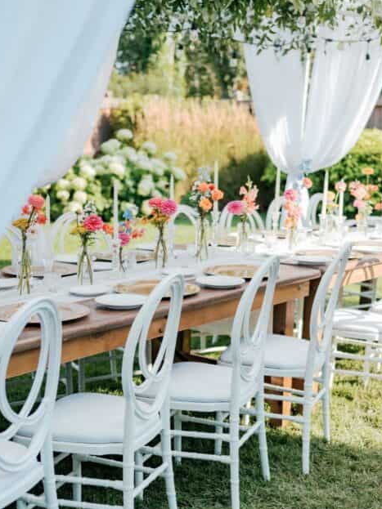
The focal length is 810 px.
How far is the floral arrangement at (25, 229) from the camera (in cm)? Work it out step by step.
Endpoints: (38, 193), (18, 291)
Actual size ≈ 39.7 cm
Apparent size = sqrt((38 - 18)^2 + (291 - 193)^2) = 100 px
Distance = focal length * actual size / apparent size = 810 * 39.7 / 100 = 321.6 cm
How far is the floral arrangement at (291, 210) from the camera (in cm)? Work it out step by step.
Endpoints: (290, 188), (293, 231)
Actual size ≈ 24.2 cm
Apparent size = sqrt((293 - 290)^2 + (231 - 188)^2) = 43 px
Distance = focal length * actual size / apparent size = 810 * 24.2 / 43 = 455.9 cm
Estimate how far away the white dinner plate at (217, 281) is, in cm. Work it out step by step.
Endpoints: (196, 280), (244, 282)
Actual size ≈ 20.7 cm
Apparent size = sqrt((244 - 196)^2 + (282 - 280)^2) = 48 px
Distance = focal length * actual size / apparent size = 810 * 20.7 / 48 = 349.3 cm
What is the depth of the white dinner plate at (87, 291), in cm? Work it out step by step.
Endpoints: (69, 291), (111, 290)
Actual size ≈ 16.7 cm
Apparent size = sqrt((111 - 69)^2 + (291 - 290)^2) = 42 px
Distance = focal length * actual size / apparent size = 810 * 16.7 / 42 = 322.1 cm
